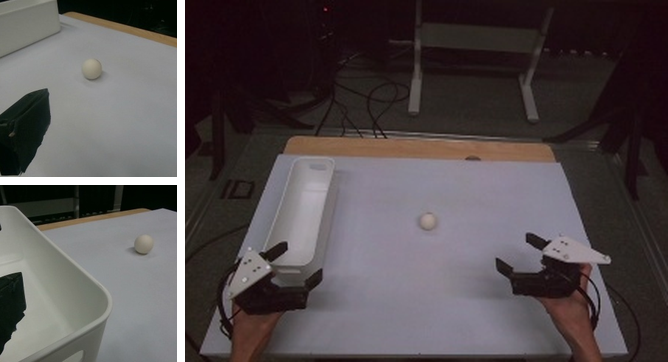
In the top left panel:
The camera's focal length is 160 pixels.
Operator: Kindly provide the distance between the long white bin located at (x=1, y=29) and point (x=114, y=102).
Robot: 308 millimeters
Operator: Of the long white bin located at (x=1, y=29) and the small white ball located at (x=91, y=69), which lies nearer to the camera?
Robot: the small white ball
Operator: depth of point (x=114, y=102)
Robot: 279 millimeters
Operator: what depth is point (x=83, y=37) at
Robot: 470 millimeters
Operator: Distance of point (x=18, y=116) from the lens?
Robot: 66 millimeters
